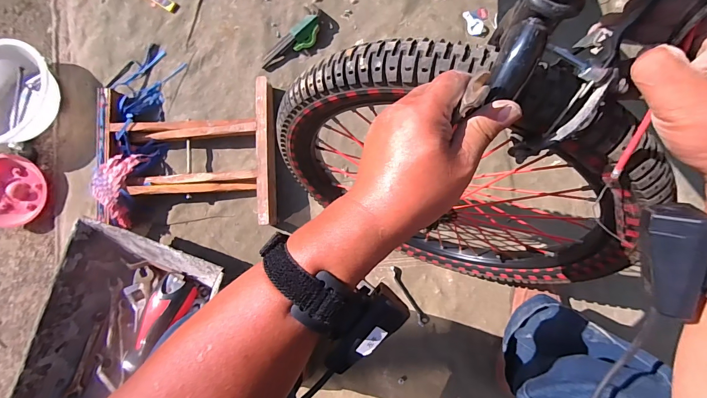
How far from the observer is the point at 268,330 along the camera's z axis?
0.217m

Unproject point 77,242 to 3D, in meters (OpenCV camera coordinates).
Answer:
(-0.560, 0.089, 0.693)

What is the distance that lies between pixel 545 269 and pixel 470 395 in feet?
1.143

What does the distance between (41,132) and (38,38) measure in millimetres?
224

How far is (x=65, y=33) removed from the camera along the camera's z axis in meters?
0.822

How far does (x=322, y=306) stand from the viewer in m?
0.220

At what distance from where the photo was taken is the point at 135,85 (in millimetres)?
785

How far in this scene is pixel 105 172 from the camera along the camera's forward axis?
72.9 centimetres

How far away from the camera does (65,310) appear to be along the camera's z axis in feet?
2.301

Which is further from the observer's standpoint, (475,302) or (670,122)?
(475,302)

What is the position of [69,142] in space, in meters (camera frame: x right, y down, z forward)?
(-0.662, -0.132, 0.795)

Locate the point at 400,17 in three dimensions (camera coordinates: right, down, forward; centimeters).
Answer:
(10.6, -40.7, 76.6)

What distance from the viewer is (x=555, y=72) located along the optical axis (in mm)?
270

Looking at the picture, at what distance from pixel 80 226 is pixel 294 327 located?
2.263ft

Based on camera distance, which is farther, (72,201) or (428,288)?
(72,201)

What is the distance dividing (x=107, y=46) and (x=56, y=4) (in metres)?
0.168

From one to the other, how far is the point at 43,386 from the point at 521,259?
0.983 metres

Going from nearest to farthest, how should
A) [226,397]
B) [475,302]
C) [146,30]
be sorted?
[226,397] < [475,302] < [146,30]

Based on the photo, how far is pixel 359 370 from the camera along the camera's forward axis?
2.426ft

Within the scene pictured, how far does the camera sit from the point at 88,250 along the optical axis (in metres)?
0.712

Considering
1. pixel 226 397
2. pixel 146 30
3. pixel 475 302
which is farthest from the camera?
pixel 146 30

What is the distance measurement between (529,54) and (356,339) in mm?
232

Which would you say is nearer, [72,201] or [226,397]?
[226,397]
